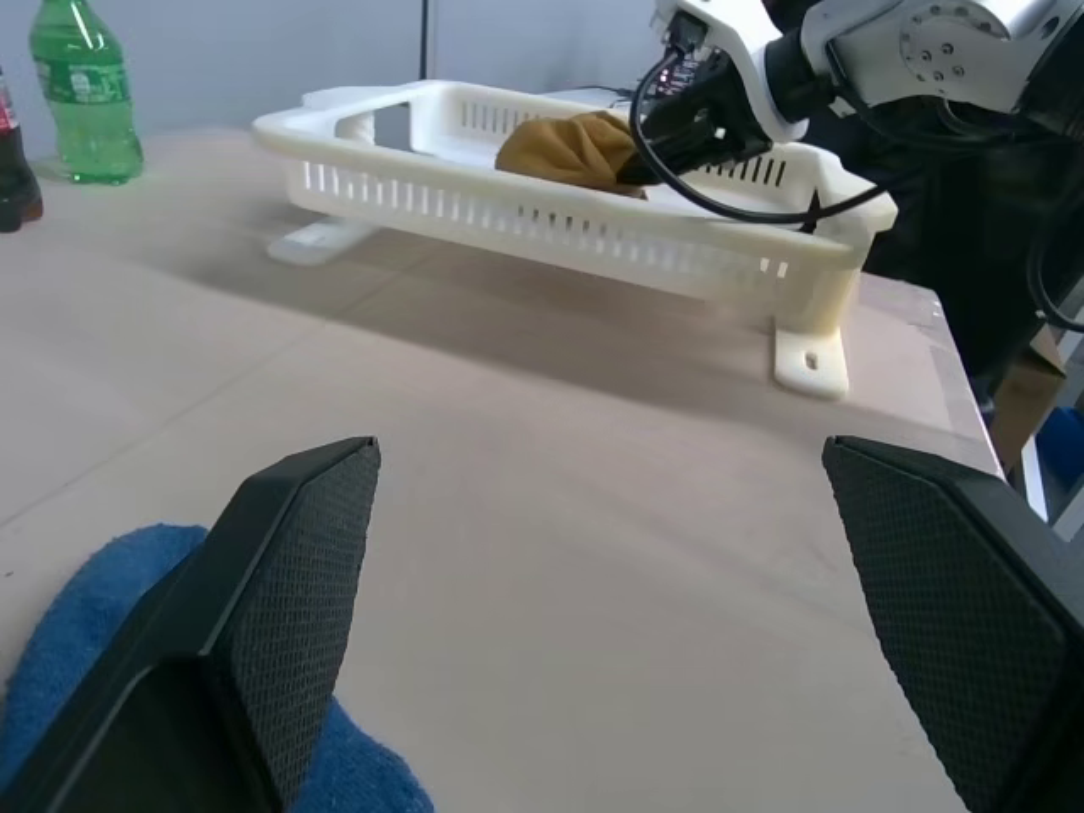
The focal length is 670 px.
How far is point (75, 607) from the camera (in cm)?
20.9
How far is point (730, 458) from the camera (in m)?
0.33
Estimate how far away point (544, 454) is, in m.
0.32
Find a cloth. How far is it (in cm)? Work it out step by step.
Pixel: (581, 151)
Edges: (512, 134), (631, 156)
Span in pixels = √((631 - 512)² + (156 - 134)²) = 121 px
Physical span ≈ 8.3 cm
Depth = focal length × physical span / span in pixels = 670 × 8.3 / 121 = 46.0 cm
